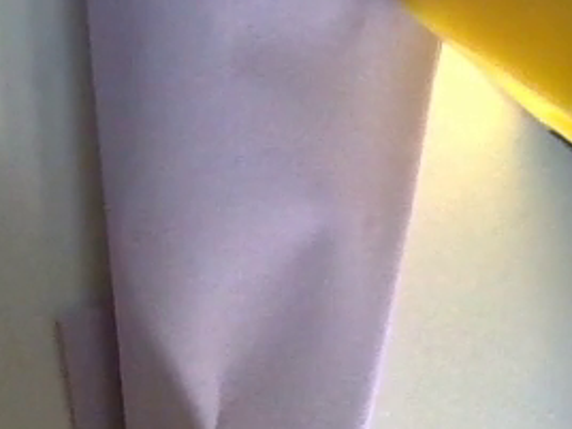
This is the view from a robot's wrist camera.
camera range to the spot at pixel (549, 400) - 0.14 meters
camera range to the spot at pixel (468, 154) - 0.12 meters
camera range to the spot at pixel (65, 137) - 0.07 meters
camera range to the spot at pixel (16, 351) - 0.07 meters
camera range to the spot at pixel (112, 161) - 0.08 meters
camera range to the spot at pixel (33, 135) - 0.07 meters
